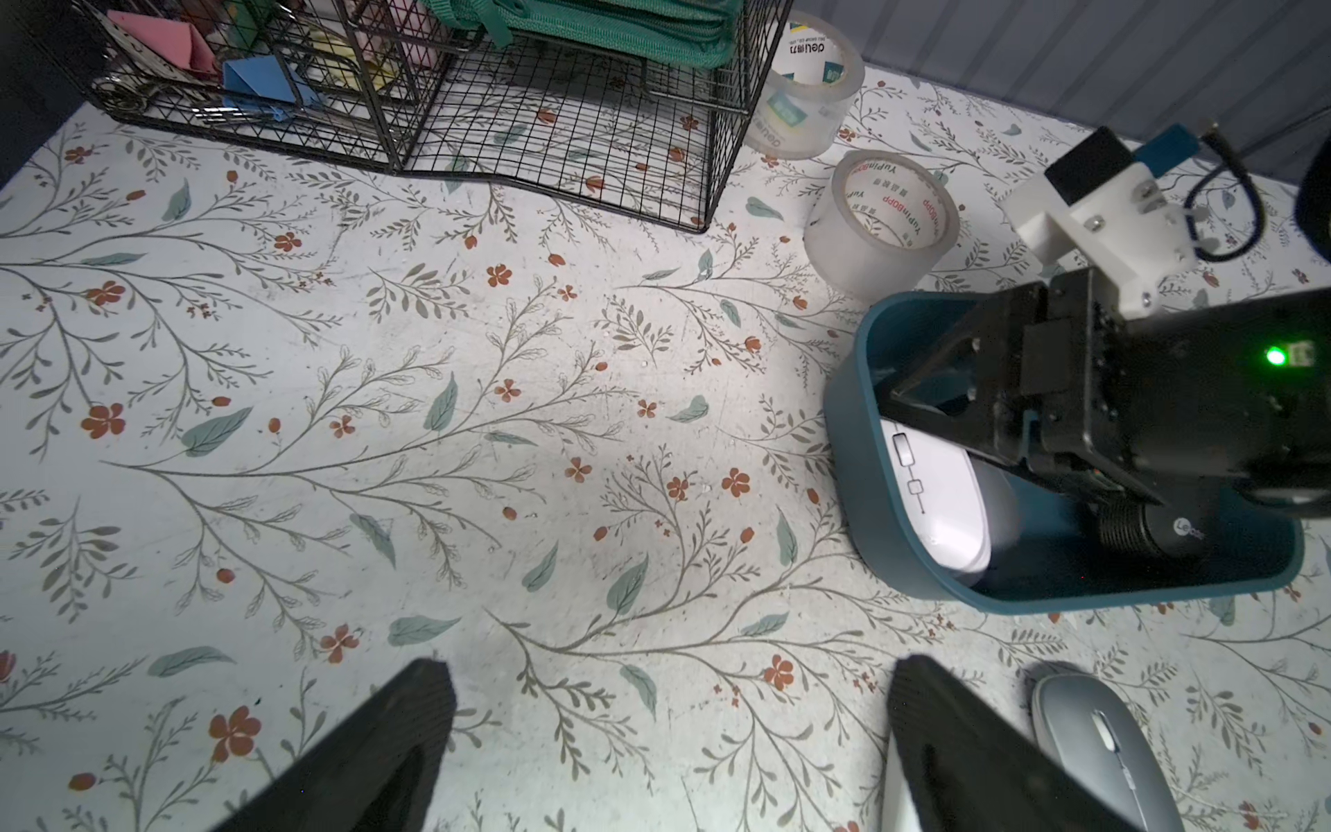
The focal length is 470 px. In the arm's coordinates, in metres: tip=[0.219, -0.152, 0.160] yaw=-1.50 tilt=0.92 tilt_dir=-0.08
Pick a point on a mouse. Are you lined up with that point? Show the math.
Mouse: at (1088, 735)
Going straight down, the gripper lands at: (609, 659)
Error right in the image ~ 0.240 m
Error up in the image ~ -0.034 m
Image right, in the arm's axes = (cos(yaw), sin(yaw)) = (cos(-1.50), sin(-1.50)) = (0.071, -0.997)
Image up, in the arm's axes = (-sin(yaw), cos(yaw)) = (0.997, 0.071)
Move = error right * image right + error up * image up = 0.240 * (0.071, -0.997) + (-0.034) * (0.997, 0.071) = (-0.017, -0.242) m
Goal = tip + move = (0.219, -0.152) + (-0.017, -0.242) = (0.202, -0.394) m
Length of the move = sqrt((-0.017)**2 + (-0.242)**2) = 0.243 m
Lined up (within 0.02 m)? 0.243 >= 0.02, so no
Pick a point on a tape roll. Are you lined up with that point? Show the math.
Tape roll: at (857, 258)
Going straight down, the gripper lands at: (609, 659)
Error right in the image ~ 0.157 m
Error up in the image ~ 0.229 m
Image right, in the arm's axes = (cos(yaw), sin(yaw)) = (cos(-1.50), sin(-1.50)) = (0.071, -0.997)
Image up, in the arm's axes = (-sin(yaw), cos(yaw)) = (0.997, 0.071)
Move = error right * image right + error up * image up = 0.157 * (0.071, -0.997) + 0.229 * (0.997, 0.071) = (0.239, -0.140) m
Goal = tip + move = (0.219, -0.152) + (0.239, -0.140) = (0.458, -0.292) m
Length of the move = sqrt(0.239**2 + (-0.140)**2) = 0.277 m
Lined up (within 0.02 m)? 0.277 >= 0.02, so no
